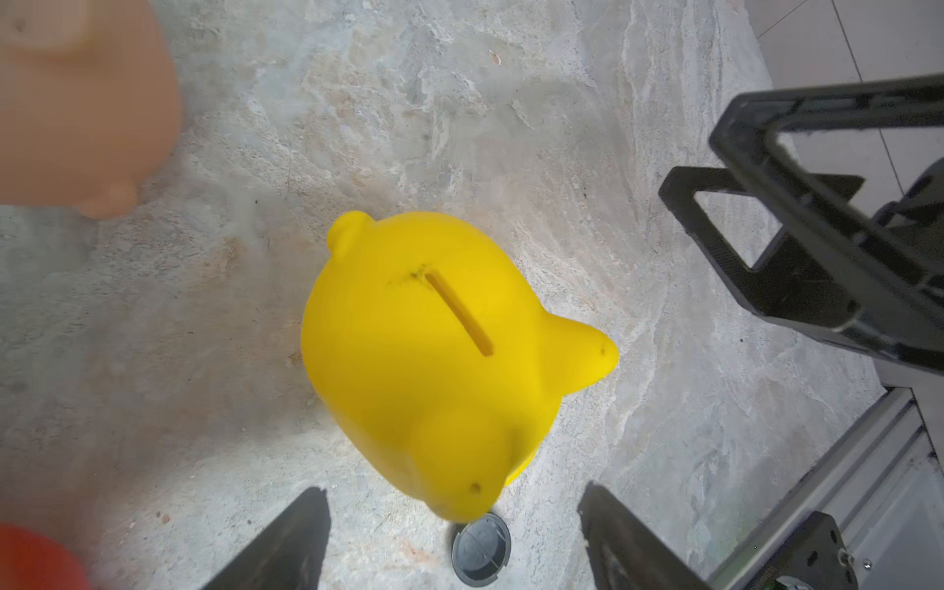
where's the loose black plug relative to the fingertips? xyz in millimetres, axes x forward, y left, z up Answer: 98, -14, -81
Taking the point where the gripper's fingers meet when closed as the origin, give the x, y, z location of the yellow piggy bank in millimetres along the camera axes, x forward, y left, z up. Answer: 14, 11, 39
